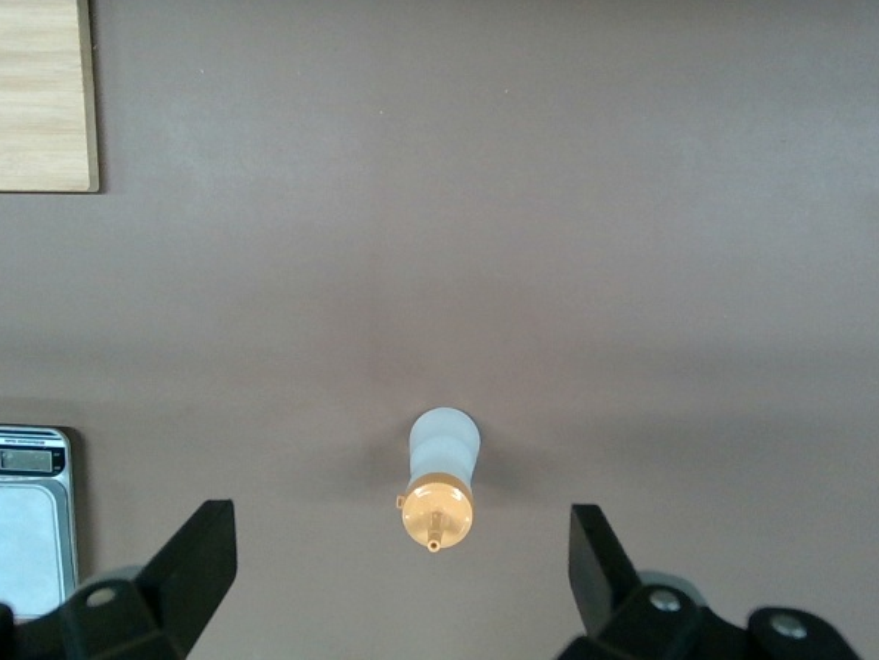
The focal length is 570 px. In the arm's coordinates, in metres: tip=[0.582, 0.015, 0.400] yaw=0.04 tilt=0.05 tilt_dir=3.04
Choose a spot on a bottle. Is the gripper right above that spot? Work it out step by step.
Bottle: at (443, 477)
Where the gripper would land: (448, 324)
Error right in the picture: about -0.001 m
Error up in the picture: about -0.099 m
Picture right, in the arm's axes = (cos(yaw), sin(yaw)) = (cos(0.04), sin(0.04)) = (0.999, 0.040)
Picture up, in the arm's axes = (-sin(yaw), cos(yaw)) = (-0.040, 0.999)
Move = error right * picture right + error up * picture up = -0.001 * (0.999, 0.040) + (-0.099) * (-0.040, 0.999) = (0.003, -0.099) m
Goal = tip + move = (0.582, 0.015) + (0.003, -0.099) = (0.585, -0.084) m
Distance to move = sqrt(0.003^2 + (-0.099)^2) = 0.099 m
Lined up (within 0.02 m)? 0.099 >= 0.02, so no
